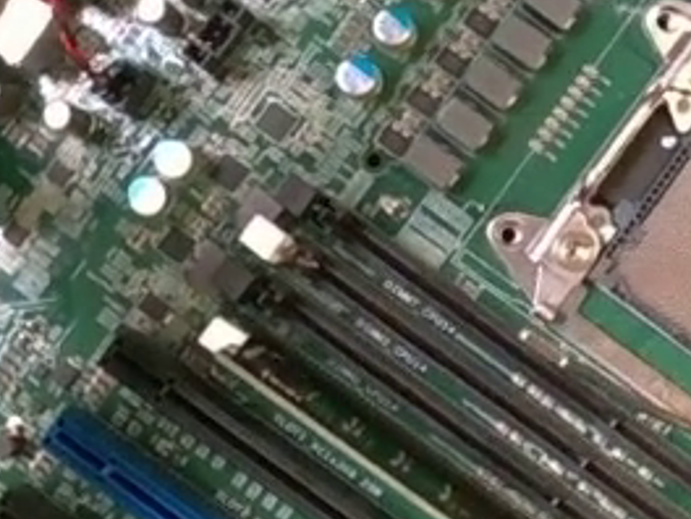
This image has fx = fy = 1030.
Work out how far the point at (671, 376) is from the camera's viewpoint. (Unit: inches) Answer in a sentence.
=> The z-distance from the camera to the point at (671, 376) is 8.4 inches.
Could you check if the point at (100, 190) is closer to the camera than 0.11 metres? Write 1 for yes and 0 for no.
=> 0
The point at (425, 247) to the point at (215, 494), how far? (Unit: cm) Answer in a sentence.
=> Taking depth into account, the point at (425, 247) and the point at (215, 494) are 6.9 centimetres apart.
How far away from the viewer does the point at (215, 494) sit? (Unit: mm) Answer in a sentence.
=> Along the camera's viewing axis, the point at (215, 494) is 226 millimetres out.
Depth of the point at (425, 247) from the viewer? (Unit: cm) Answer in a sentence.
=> The distance from the camera to the point at (425, 247) is 21.9 centimetres.
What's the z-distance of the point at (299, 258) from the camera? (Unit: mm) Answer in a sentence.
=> The camera is separated from the point at (299, 258) by 208 millimetres.
